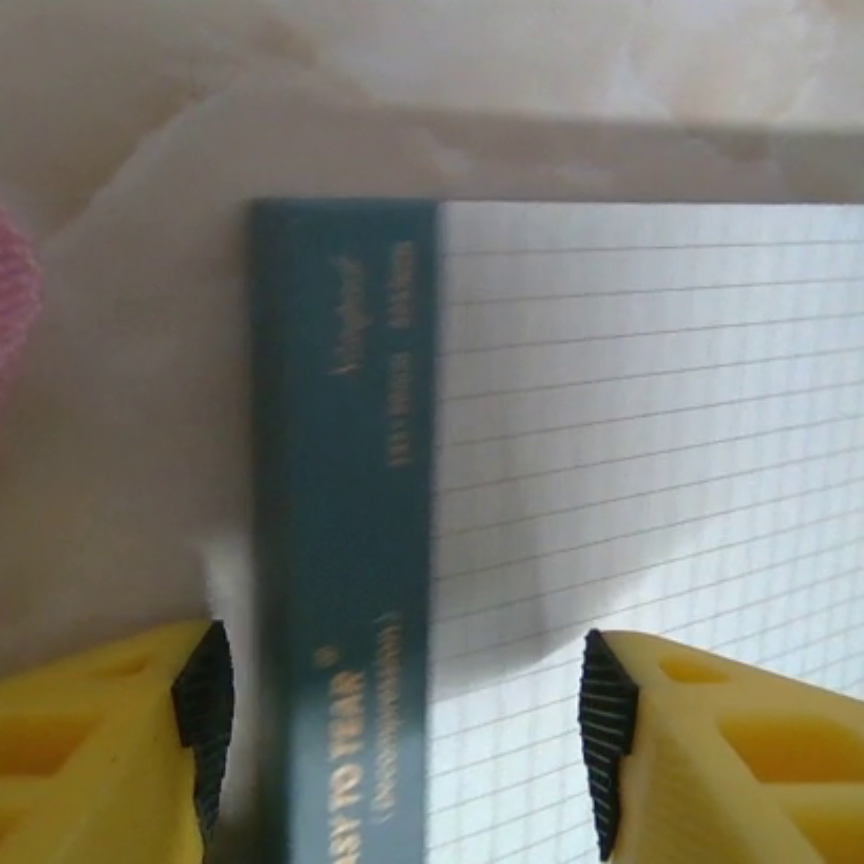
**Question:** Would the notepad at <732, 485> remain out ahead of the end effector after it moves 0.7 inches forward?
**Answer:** Yes.

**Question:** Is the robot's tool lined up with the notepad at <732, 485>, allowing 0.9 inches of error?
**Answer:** No.

